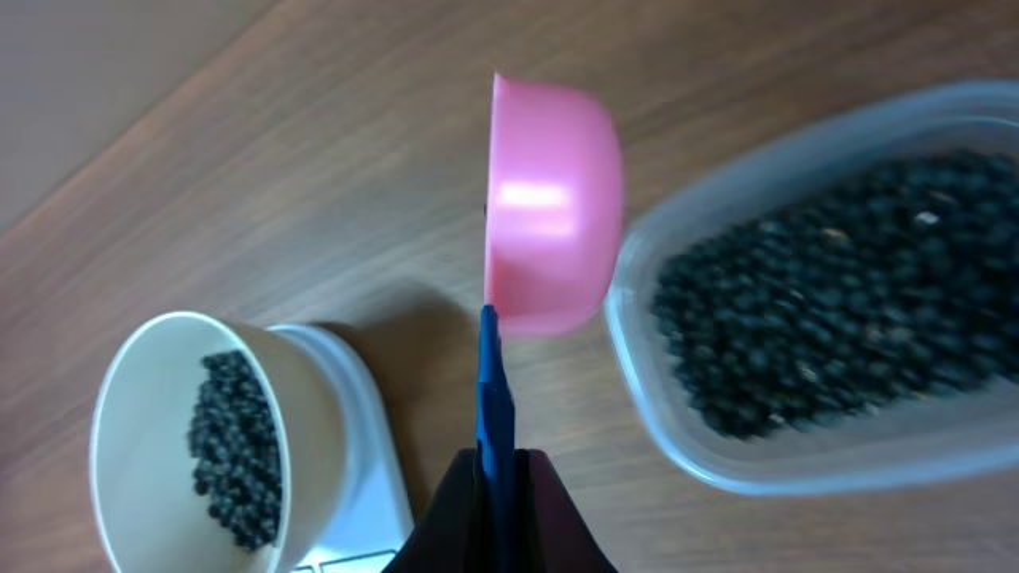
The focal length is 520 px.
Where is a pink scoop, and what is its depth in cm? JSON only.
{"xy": [553, 231], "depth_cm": 11.7}
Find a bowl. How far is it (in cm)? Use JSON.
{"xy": [161, 534], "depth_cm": 31.4}
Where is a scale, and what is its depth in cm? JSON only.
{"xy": [370, 527], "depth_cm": 31.4}
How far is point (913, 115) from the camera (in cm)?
16.8
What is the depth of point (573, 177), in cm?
11.8
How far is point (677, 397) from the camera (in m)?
0.214
